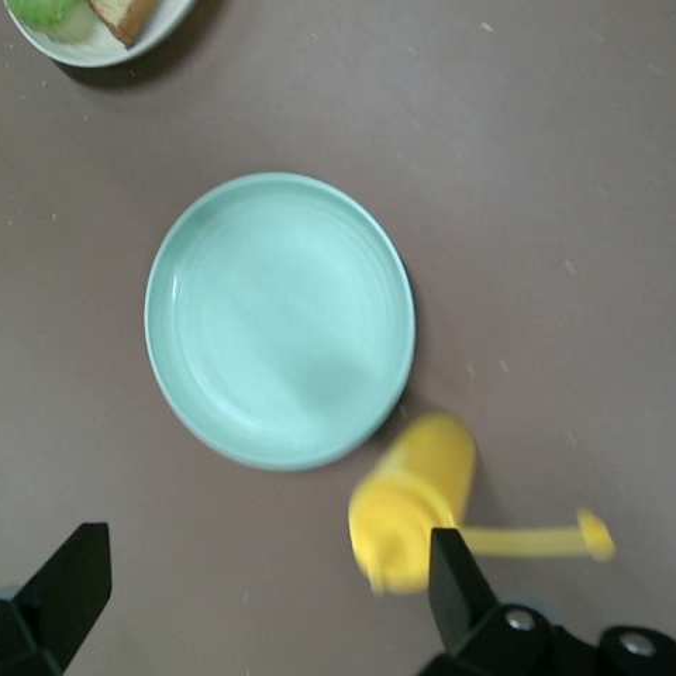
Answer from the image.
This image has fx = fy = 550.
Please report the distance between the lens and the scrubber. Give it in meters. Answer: Not found
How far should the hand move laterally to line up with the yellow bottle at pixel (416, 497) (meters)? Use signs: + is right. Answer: 0.056
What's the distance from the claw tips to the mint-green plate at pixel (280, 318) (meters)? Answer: 0.238
